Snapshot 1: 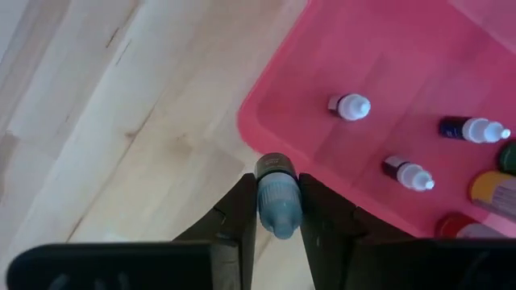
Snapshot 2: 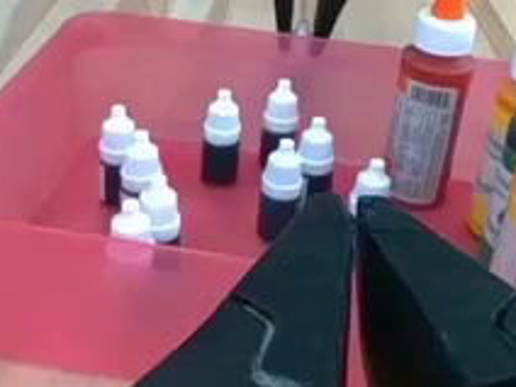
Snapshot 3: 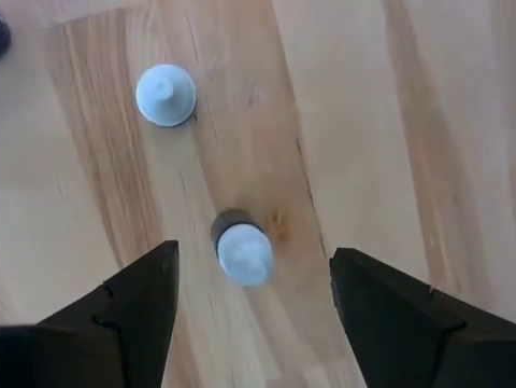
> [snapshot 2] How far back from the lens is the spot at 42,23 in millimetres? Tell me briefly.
Estimated at 559 mm.
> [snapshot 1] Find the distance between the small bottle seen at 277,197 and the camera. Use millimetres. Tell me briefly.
About 89 mm from the camera.
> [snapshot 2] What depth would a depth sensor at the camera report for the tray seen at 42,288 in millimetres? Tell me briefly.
Estimated at 268 mm.
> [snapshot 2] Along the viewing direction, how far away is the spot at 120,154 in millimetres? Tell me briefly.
349 mm.
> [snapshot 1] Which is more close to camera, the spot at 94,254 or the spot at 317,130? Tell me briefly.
The spot at 94,254, I think.
